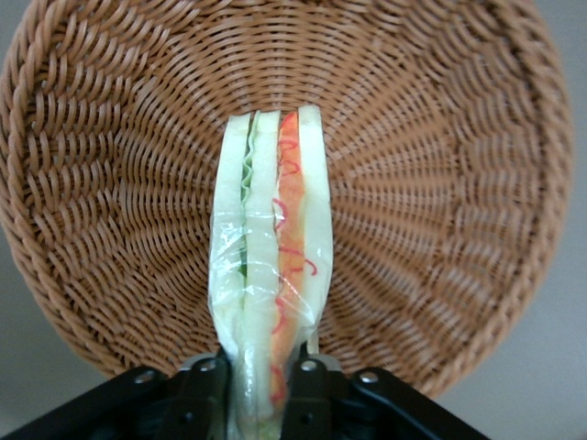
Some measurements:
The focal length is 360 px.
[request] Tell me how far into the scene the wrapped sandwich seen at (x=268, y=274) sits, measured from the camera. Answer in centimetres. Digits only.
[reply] 14.2
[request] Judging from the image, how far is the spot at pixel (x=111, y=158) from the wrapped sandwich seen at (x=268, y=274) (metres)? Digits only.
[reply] 0.141
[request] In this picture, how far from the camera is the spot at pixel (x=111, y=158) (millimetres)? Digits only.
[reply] 218
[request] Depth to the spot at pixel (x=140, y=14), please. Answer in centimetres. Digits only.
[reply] 18.2
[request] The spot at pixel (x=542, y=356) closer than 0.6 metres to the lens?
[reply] Yes
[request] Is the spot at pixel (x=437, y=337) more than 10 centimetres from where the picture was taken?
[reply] Yes
